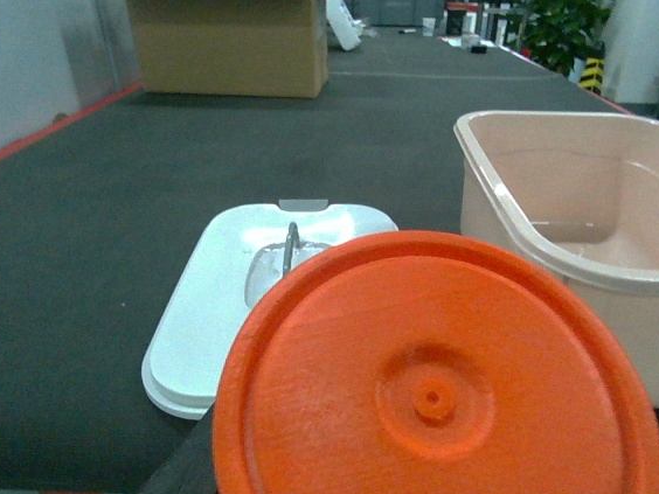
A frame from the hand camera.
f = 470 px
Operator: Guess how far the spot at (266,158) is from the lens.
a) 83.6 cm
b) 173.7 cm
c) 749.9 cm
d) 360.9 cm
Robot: a) 83.6 cm
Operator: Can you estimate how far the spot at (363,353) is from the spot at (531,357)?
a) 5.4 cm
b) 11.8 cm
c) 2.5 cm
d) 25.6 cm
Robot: c) 2.5 cm
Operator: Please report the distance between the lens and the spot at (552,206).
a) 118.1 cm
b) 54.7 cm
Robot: b) 54.7 cm
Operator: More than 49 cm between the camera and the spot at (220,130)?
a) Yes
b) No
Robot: a) Yes
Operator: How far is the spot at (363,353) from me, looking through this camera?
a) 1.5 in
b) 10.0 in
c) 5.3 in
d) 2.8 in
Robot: d) 2.8 in
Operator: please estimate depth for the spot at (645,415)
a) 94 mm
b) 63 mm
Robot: b) 63 mm
